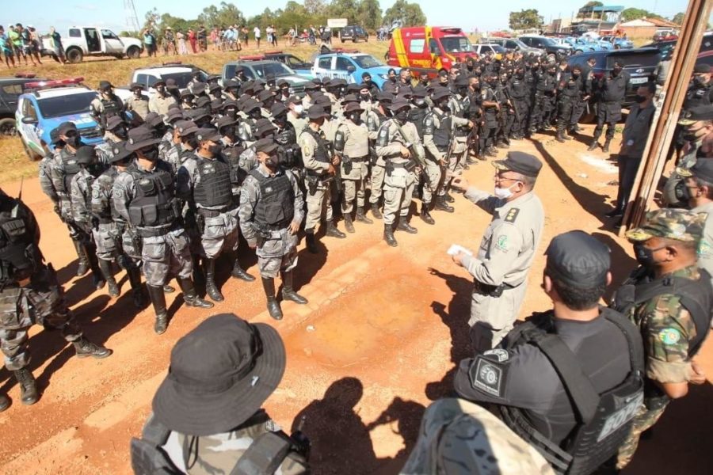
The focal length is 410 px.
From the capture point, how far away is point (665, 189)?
13.2ft

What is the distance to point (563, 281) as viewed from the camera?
5.64 feet

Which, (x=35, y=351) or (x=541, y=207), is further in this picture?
(x=35, y=351)

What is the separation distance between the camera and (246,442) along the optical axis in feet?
5.16

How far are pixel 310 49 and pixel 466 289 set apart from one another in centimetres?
2836

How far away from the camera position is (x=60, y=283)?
5.66 meters

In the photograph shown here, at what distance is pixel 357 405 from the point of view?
3625 mm

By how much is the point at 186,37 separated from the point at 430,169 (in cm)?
3079

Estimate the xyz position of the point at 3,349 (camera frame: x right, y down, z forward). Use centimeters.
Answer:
(-311, 99, 362)

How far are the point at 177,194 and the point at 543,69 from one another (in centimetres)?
1093

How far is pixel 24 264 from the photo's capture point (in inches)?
139

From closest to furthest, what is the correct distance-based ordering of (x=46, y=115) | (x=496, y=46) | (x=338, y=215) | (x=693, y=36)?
(x=693, y=36), (x=338, y=215), (x=46, y=115), (x=496, y=46)

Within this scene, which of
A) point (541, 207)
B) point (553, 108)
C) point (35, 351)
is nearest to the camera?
point (541, 207)

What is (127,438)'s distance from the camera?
338cm

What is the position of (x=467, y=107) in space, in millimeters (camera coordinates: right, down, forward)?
(2323, -2739, 8648)

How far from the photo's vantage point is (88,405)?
3.70 m

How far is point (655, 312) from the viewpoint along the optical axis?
2199mm

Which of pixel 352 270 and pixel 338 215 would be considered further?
pixel 338 215

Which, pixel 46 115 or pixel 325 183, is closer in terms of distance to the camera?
pixel 325 183

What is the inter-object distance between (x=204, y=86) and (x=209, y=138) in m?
5.73

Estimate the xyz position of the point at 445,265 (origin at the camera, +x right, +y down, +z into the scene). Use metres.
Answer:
(1.27, 0.40, 5.88)

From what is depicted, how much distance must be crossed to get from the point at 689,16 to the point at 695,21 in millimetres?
129

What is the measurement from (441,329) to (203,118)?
4.36 metres
